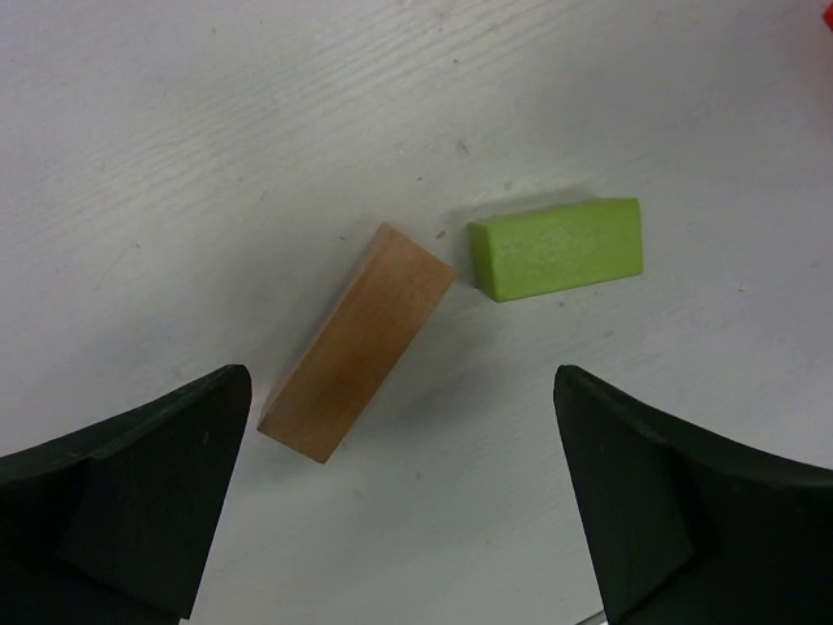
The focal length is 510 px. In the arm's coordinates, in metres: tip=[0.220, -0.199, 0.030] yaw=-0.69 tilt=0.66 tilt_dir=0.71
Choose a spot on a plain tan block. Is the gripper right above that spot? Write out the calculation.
Plain tan block: pixel (357, 343)
Spot straight below the gripper: (388, 367)
Gap right in the image ≈ -0.011 m
Gap up in the image ≈ 0.015 m
Image right, in the arm's axes = (cos(yaw), sin(yaw)) = (cos(-0.69), sin(-0.69)) = (0.771, -0.637)
Image up, in the arm's axes = (-sin(yaw), cos(yaw)) = (0.637, 0.771)
Move = gap right × image right + gap up × image up = -0.011 × (0.771, -0.637) + 0.015 × (0.637, 0.771) = (0.001, 0.019) m
Target = tip + move = (0.220, -0.199) + (0.001, 0.019) = (0.221, -0.180) m
Distance to move = √(0.001² + 0.019²) = 0.019 m
Lined up (within 0.02 m)? 0.019 < 0.02, so yes
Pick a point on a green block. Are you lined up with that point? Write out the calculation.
Green block: pixel (557, 248)
Spot straight below the gripper: (388, 367)
Gap right in the image ≈ 0.051 m
Gap up in the image ≈ 0.043 m
Image right, in the arm's axes = (cos(yaw), sin(yaw)) = (cos(-0.69), sin(-0.69)) = (0.771, -0.637)
Image up, in the arm's axes = (-sin(yaw), cos(yaw)) = (0.637, 0.771)
Move = gap right × image right + gap up × image up = 0.051 × (0.771, -0.637) + 0.043 × (0.637, 0.771) = (0.067, 0.001) m
Target = tip + move = (0.220, -0.199) + (0.067, 0.001) = (0.287, -0.198) m
Distance to move = √(0.067² + 0.001²) = 0.067 m
Lined up (within 0.02 m)? 0.067 ≥ 0.02, so no
